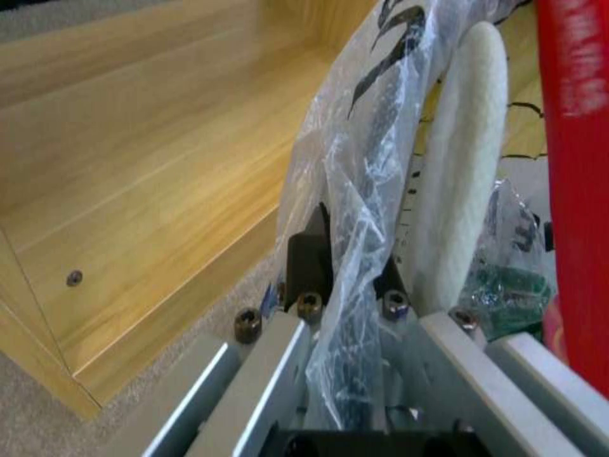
Q1. Is the camera closer to the surface at (147, 291) than to the surface at (43, 95)?
A1. Yes.

Q2. What's the range from the camera to the surface at (233, 209)?
A2. 15.4 in.

Q3. How far would I have to move to get from the surface at (233, 209) to the surface at (147, 291) in a straight line?
A3. 4.9 in.

Q4. Compare the depth of the surface at (250, 264) and the surface at (168, 317); which is closer to the camera?
A4. The surface at (168, 317).

Q5. depth from camera for the surface at (75, 319)
A5. 11.4 in.

Q6. Give me the depth of the surface at (259, 108).
A6. 19.5 in.

Q7. Estimate the true distance between the surface at (259, 108) and the surface at (250, 264).
A7. 7.6 in.

